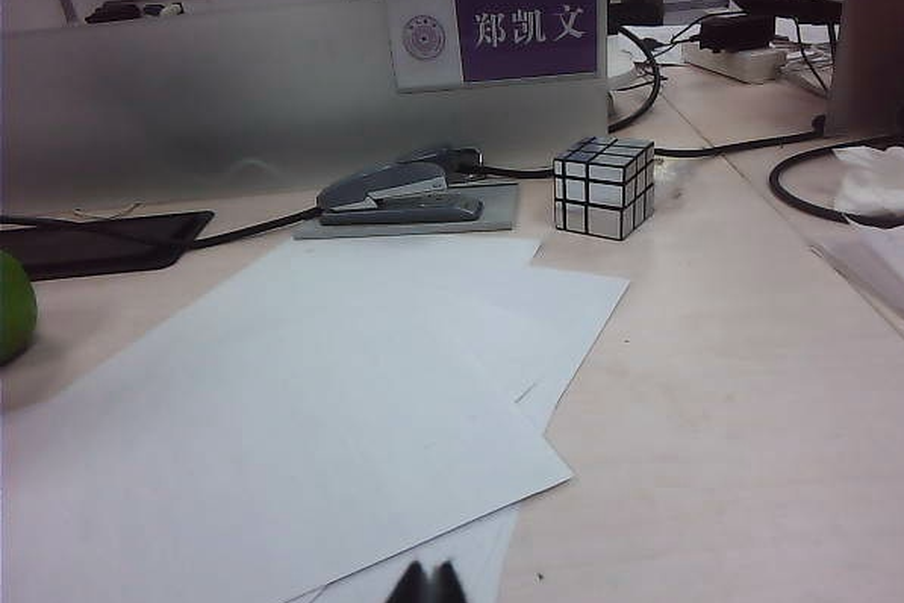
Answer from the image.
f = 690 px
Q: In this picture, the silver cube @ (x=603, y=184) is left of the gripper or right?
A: Right.
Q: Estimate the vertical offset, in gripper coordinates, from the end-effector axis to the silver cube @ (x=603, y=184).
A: Down: 104 millimeters.
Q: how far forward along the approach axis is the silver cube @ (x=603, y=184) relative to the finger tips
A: 409 millimeters.
